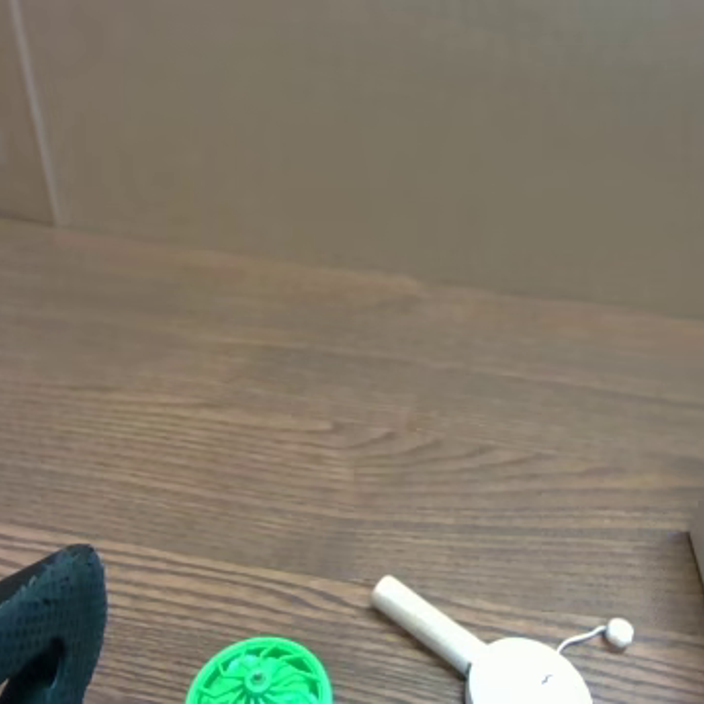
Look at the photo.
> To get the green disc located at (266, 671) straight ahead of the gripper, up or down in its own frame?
It's down.
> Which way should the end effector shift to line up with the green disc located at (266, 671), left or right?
Hmm, left.
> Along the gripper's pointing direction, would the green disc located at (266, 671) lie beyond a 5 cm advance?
Yes
